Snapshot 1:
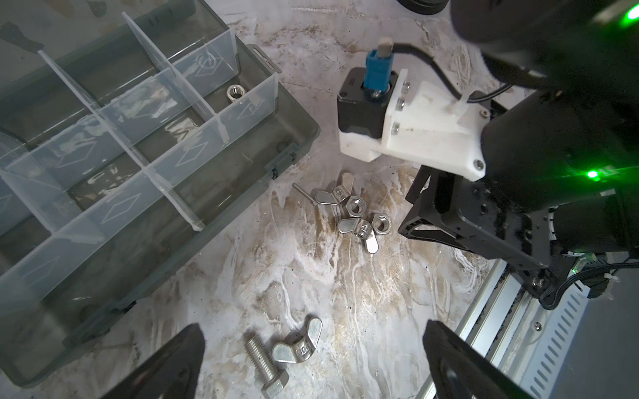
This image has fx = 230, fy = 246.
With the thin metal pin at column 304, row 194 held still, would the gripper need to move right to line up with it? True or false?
false
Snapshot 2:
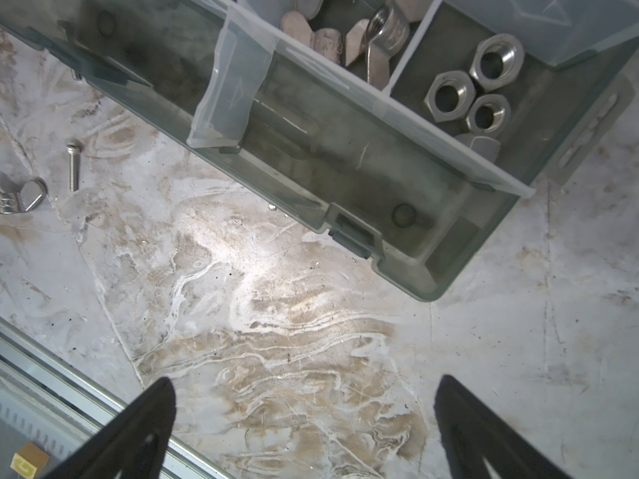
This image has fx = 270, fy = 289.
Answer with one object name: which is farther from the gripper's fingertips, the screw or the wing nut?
the wing nut
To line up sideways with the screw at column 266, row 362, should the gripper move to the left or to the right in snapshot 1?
left
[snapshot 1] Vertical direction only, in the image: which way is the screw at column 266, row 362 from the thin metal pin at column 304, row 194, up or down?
down
